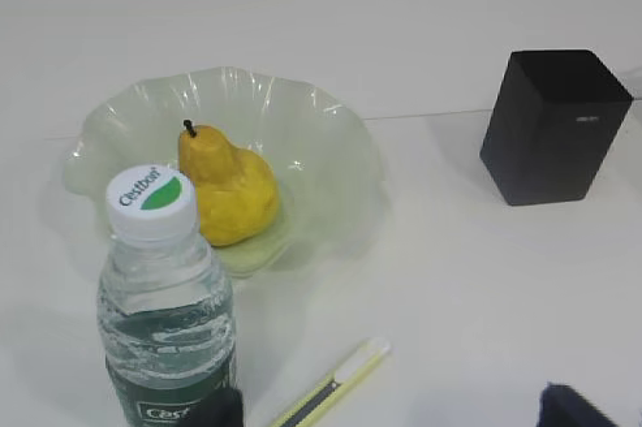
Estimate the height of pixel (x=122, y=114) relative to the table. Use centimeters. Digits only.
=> 5
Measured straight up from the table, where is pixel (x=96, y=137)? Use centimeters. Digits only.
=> 5
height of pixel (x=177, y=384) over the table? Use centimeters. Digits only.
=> 8
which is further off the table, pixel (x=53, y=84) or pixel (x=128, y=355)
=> pixel (x=128, y=355)
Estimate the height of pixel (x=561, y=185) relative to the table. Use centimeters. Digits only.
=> 2
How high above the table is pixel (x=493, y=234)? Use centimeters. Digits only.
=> 0
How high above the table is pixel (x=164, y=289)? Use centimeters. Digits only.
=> 14
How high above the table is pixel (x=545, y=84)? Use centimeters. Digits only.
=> 10
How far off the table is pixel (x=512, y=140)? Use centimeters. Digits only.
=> 5
